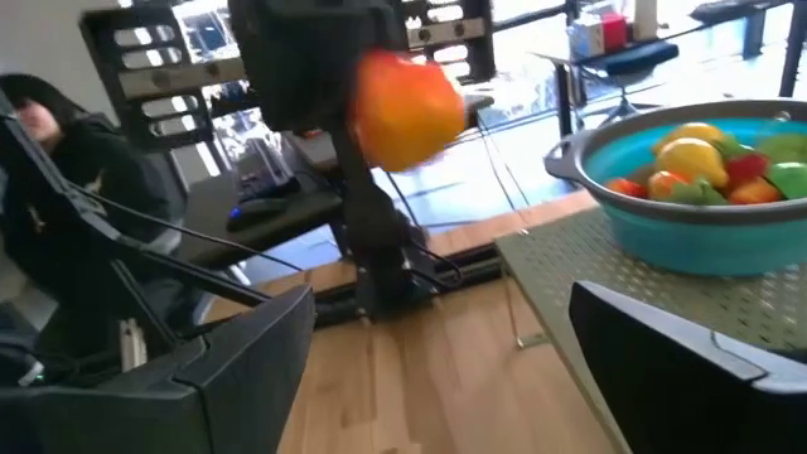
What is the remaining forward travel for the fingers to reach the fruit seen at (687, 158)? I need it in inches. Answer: 8.3 in.
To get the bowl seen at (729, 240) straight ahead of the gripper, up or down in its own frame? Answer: Down.
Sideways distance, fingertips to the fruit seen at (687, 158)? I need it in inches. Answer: Right: 7.8 in.
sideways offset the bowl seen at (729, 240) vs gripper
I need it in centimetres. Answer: Right: 19.2 cm.
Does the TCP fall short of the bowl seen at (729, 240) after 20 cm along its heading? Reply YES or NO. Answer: NO.
